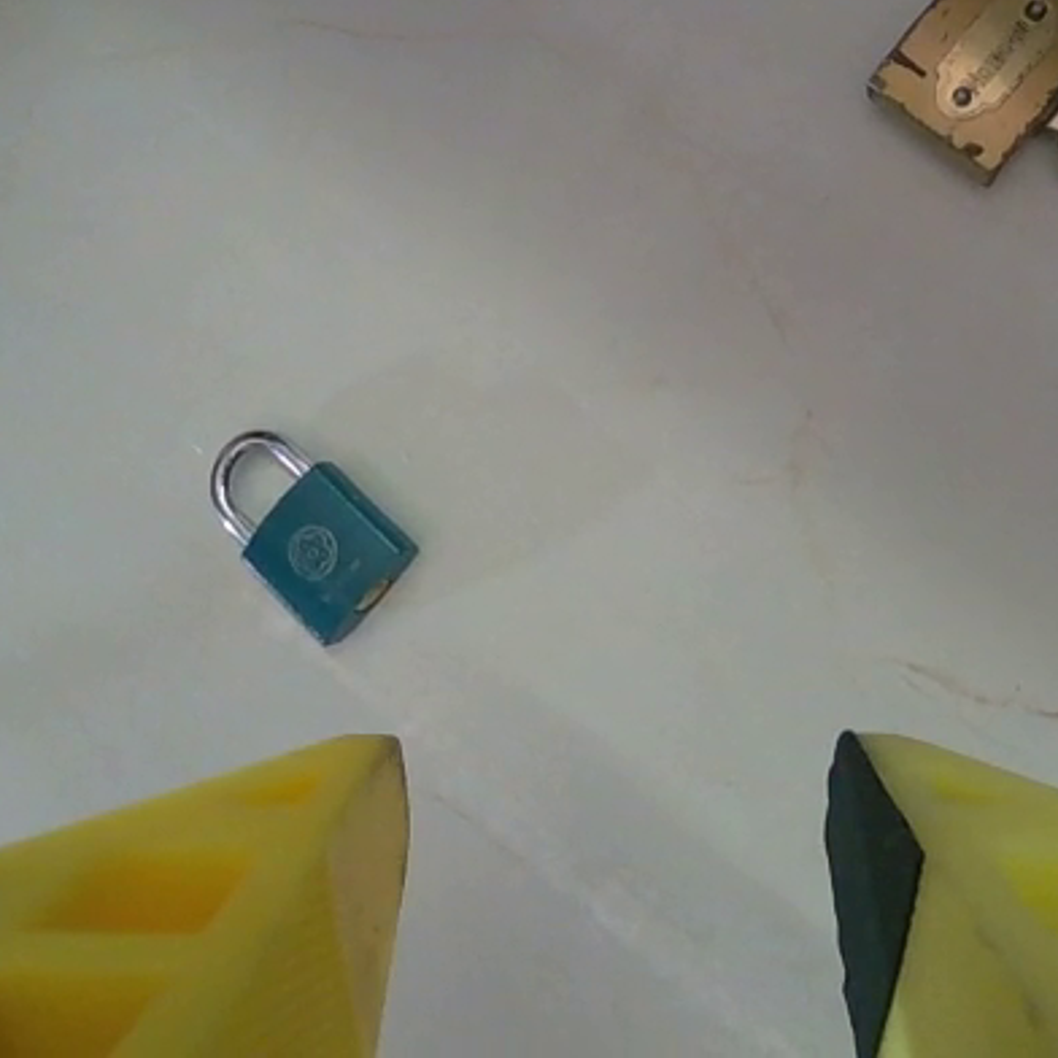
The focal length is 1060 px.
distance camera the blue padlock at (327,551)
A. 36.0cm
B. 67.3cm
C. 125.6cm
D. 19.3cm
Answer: D
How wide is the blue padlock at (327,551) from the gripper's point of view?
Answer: 2.3cm
